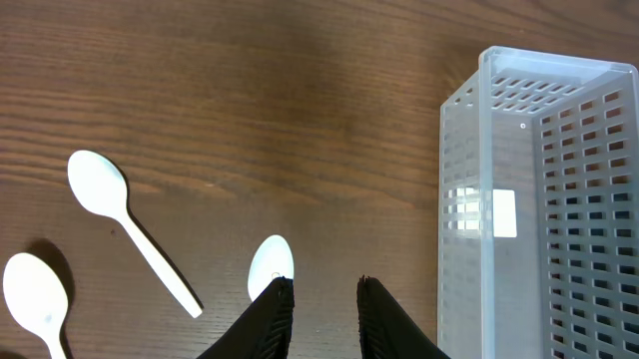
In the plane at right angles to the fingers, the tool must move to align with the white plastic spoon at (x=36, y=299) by 0.214 m left and 0.115 m down.
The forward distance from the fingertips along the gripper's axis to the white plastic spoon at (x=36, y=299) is 0.106 m.
